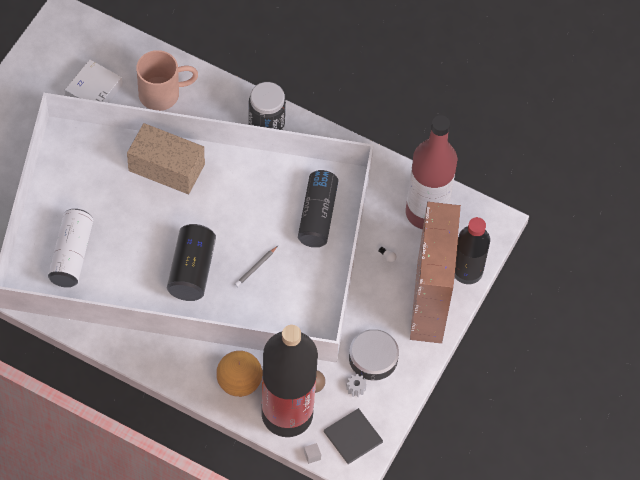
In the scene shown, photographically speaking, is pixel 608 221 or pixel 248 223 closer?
pixel 248 223

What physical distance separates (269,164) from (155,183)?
0.686 feet

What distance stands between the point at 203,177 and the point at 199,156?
63 mm

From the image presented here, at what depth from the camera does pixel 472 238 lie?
355.3 centimetres

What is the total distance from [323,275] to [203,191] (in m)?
0.272

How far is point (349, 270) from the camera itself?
11.787 feet

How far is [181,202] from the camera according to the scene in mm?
3728

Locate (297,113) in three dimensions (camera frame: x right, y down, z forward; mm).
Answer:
(-41, -232, 3830)

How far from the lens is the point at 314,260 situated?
3.681 metres

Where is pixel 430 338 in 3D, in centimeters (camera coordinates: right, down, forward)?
(19.1, 17.0, 360.2)

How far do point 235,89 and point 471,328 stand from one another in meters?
0.850

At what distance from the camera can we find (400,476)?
4.215 m

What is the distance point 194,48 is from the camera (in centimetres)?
469.3

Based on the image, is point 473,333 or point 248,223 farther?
point 473,333

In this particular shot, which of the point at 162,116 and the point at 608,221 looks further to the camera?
the point at 608,221

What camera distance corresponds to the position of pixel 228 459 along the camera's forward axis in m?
4.220

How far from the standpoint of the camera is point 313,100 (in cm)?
463.8
